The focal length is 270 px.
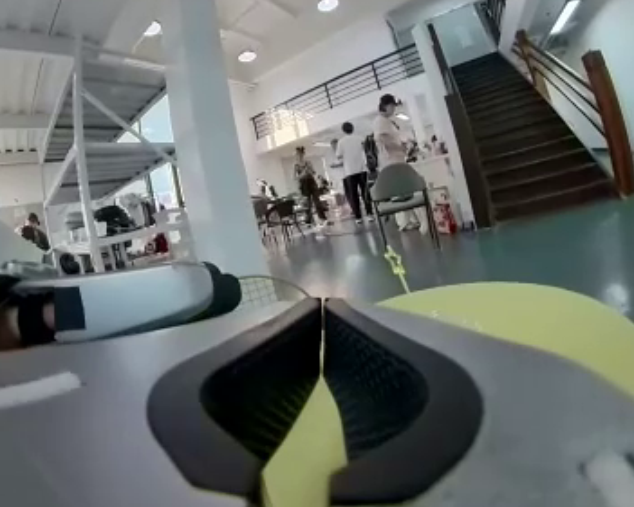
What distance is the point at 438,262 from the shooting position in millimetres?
1900

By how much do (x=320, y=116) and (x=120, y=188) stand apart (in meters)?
5.533

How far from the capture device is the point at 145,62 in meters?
1.049

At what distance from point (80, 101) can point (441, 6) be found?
26.446ft

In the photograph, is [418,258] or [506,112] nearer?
[418,258]

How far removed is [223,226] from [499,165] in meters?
2.862

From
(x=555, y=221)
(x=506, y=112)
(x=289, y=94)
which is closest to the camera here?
(x=555, y=221)

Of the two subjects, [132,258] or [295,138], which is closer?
[132,258]

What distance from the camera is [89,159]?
3.546 ft

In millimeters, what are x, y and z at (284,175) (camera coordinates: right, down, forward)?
(-883, -2027, 7038)

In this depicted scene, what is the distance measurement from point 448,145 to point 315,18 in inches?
248.04

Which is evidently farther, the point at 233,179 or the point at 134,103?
the point at 134,103

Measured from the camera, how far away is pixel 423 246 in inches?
91.00

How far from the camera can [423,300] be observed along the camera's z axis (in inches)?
25.50

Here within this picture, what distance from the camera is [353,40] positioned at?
5.413 metres

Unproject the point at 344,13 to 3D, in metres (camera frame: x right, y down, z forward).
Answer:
(0.672, -6.000, 5.127)

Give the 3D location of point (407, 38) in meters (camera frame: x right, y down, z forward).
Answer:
(2.421, -5.467, 5.411)

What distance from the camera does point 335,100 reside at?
6045 mm

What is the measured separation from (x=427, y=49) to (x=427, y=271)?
217.0 cm

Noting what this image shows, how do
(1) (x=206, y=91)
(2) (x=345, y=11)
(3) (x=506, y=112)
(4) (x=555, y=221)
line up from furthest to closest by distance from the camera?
(2) (x=345, y=11), (3) (x=506, y=112), (4) (x=555, y=221), (1) (x=206, y=91)

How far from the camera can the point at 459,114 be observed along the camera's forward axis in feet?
6.671

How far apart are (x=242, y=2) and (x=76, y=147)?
22.009ft

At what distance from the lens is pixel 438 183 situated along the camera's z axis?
246.7 centimetres
